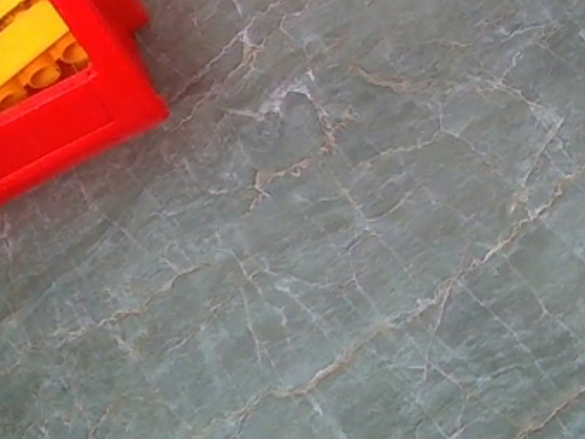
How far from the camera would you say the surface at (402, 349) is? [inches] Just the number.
8.9
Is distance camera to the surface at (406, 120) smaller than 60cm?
Yes
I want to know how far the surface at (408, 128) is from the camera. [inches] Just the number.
9.2
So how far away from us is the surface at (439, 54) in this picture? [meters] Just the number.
0.235
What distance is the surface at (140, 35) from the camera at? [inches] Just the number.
10.7
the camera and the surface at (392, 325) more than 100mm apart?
Yes
